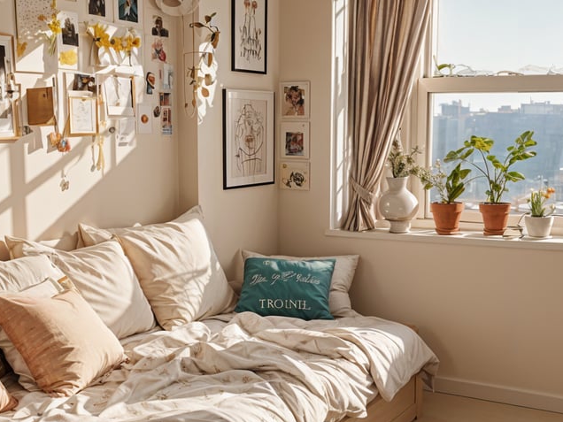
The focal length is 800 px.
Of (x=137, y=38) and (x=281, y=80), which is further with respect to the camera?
(x=281, y=80)

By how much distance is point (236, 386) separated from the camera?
284 cm

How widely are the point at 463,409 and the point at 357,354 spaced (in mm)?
997

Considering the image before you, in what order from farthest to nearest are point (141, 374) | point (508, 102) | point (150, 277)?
point (508, 102)
point (150, 277)
point (141, 374)

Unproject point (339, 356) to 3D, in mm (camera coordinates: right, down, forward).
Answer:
(238, 599, 3273)

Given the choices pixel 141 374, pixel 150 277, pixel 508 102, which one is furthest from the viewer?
pixel 508 102

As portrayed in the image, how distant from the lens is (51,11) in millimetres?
3284

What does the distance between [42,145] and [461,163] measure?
2.22 metres

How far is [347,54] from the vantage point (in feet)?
14.8

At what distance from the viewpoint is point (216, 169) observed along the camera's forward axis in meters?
4.14

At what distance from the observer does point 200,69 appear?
13.1ft

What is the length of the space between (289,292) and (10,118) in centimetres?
156

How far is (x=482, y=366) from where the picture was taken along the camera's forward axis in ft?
13.5

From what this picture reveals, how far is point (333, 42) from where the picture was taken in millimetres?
4405

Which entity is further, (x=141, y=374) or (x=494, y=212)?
(x=494, y=212)

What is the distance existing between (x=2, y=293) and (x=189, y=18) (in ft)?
5.82

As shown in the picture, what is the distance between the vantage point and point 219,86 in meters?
4.13

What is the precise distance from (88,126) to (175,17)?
0.83 meters

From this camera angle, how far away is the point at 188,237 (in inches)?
149

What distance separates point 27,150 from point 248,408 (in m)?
1.41

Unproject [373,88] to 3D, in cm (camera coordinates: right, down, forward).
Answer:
(51, -68, 444)

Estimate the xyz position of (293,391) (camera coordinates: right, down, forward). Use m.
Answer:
(0.04, 0.64, 2.85)
